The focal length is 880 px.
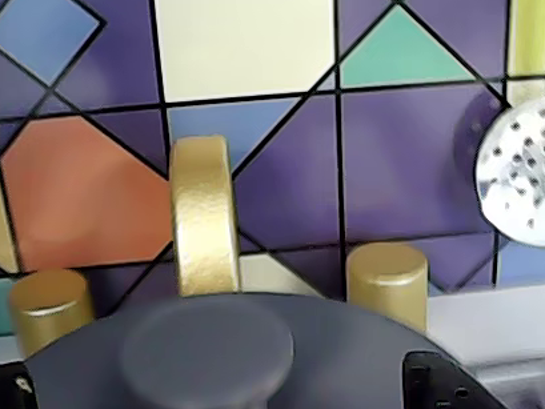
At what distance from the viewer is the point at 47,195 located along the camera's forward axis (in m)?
0.300

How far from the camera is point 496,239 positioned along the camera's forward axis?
33.0cm

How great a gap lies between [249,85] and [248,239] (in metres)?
0.057

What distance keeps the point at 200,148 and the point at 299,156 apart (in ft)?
0.227

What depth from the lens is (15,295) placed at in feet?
0.938

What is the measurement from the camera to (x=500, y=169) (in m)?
0.300

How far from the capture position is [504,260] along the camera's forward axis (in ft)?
1.095

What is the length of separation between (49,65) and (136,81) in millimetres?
28

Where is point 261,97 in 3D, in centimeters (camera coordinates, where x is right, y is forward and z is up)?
(-0.4, 29.2, 3.5)

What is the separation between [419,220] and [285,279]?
0.176 feet

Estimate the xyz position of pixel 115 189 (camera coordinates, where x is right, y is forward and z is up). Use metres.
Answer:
(-0.054, 0.301, 0.005)

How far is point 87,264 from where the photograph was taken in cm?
31.3

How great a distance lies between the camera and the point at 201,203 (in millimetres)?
226

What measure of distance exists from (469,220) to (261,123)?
8.9cm

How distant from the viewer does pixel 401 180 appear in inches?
12.33

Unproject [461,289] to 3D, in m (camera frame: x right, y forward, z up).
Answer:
(0.074, 0.337, -0.033)

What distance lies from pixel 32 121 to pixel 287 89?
8.5cm

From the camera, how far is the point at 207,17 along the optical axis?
0.913 ft
